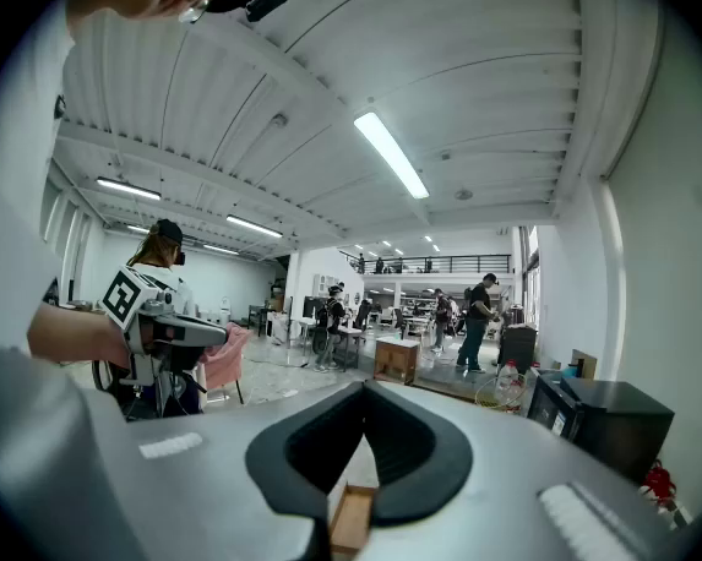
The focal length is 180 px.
range offset the spot at pixel (444, 359) behind the spot at pixel (331, 134): 6 ft
the spot at pixel (473, 205) camera range: 8 ft
depth to the spot at pixel (229, 243): 17 ft
lens-to-spot at pixel (342, 194) distance: 9 ft
the spot at pixel (229, 243) to the spot at pixel (331, 134) straight line: 16 ft
